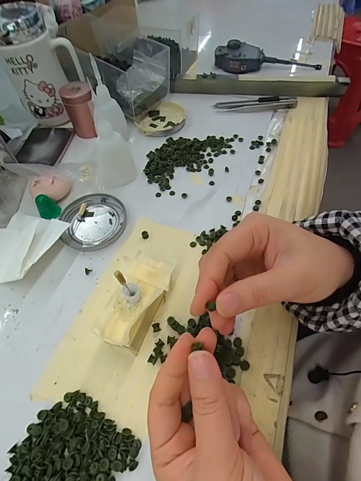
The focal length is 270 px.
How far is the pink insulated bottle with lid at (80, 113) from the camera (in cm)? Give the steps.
Edge pixels: (75, 81), (83, 138)
Physical size ≈ 8.5 cm
Size in the image = √((83 − 75)² + (138 − 81)²) = 58 px
Depth = focal length × physical size ÷ size in the image = 270 × 8.5 ÷ 58 = 39.6 cm
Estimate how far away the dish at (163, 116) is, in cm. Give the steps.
Edge pixels: (135, 122), (184, 122)
Physical size ≈ 7.8 cm
Size in the image = 184 − 135 = 49 px
Depth = focal length × physical size ÷ size in the image = 270 × 7.8 ÷ 49 = 43.0 cm
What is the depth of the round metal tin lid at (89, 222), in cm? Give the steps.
Edge pixels: (59, 219), (126, 219)
Physical size ≈ 8.0 cm
Size in the image = 126 − 59 = 67 px
Depth = focal length × physical size ÷ size in the image = 270 × 8.0 ÷ 67 = 32.2 cm
